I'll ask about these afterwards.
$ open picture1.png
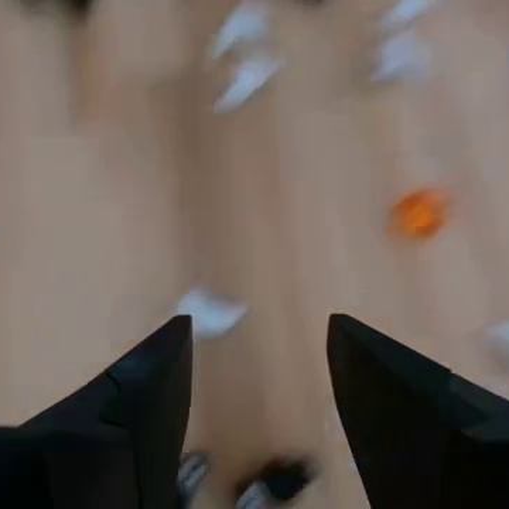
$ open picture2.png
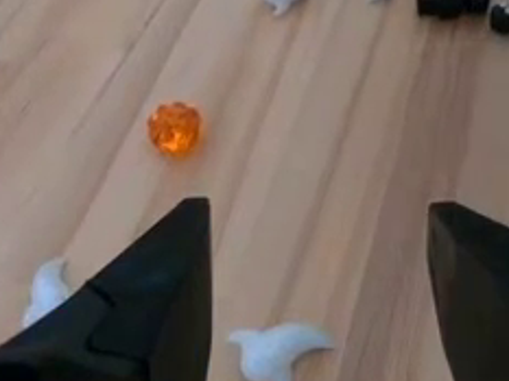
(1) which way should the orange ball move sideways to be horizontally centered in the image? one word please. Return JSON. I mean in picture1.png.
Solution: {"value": "left"}
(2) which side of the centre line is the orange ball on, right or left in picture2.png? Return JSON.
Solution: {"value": "left"}
